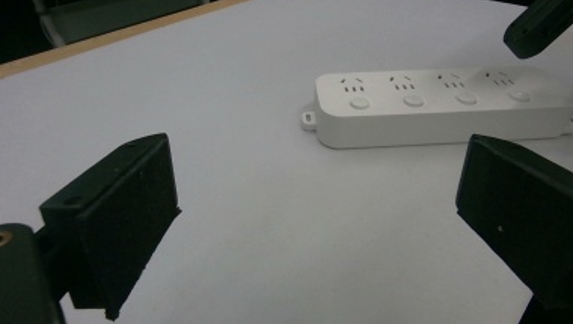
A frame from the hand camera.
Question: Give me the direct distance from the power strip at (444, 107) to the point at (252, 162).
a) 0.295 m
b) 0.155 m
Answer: b

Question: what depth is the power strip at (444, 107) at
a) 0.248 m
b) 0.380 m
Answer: a

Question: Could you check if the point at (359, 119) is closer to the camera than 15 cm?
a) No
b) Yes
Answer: a

